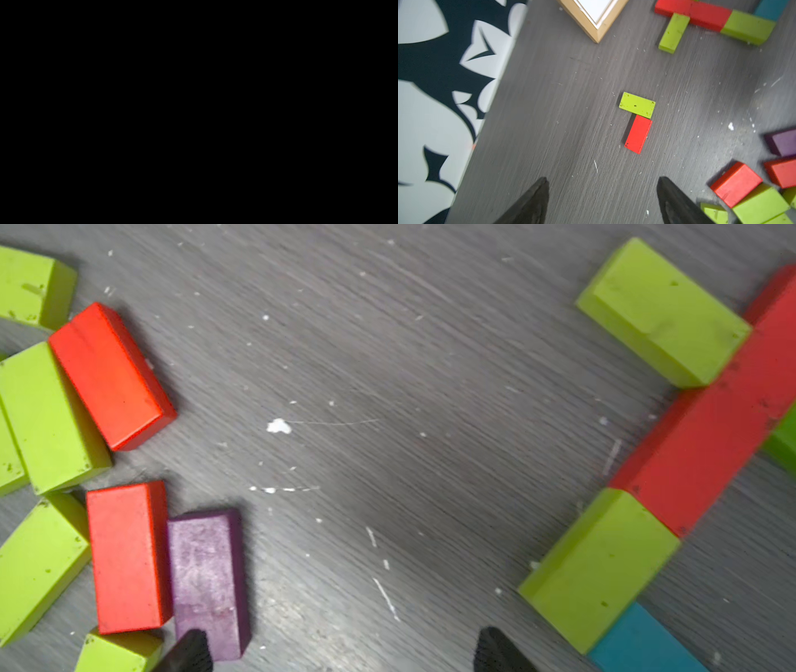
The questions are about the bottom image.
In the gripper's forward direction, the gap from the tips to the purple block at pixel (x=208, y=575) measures 6 centimeters.
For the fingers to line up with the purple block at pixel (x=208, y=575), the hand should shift 6 centimeters left.
